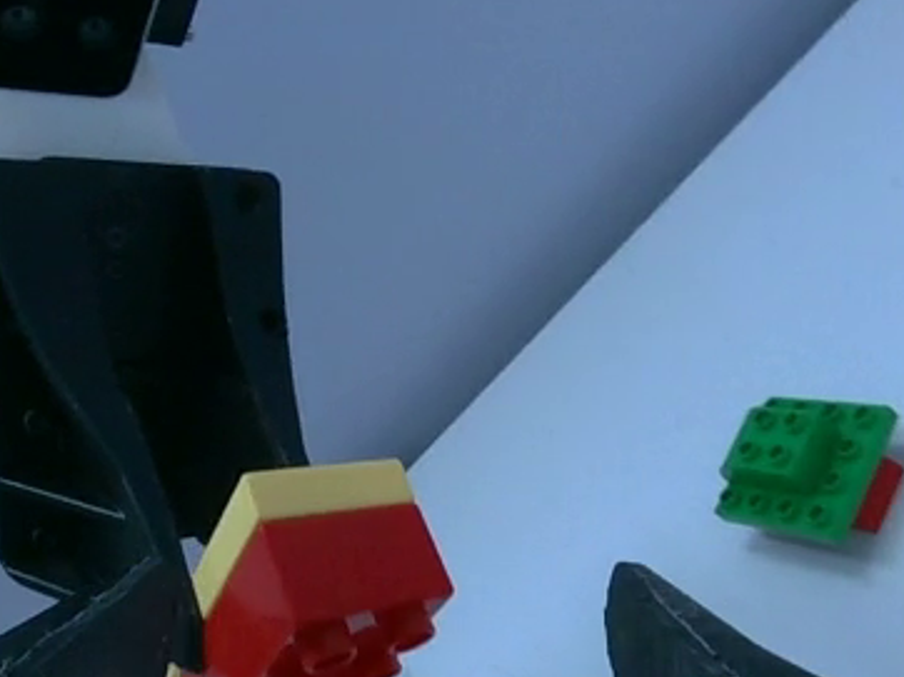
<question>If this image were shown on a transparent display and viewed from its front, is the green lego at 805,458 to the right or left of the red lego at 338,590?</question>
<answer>right</answer>
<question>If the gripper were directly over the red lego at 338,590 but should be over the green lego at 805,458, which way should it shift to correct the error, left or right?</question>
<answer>right</answer>
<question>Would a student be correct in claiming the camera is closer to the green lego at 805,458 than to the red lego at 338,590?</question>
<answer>no</answer>
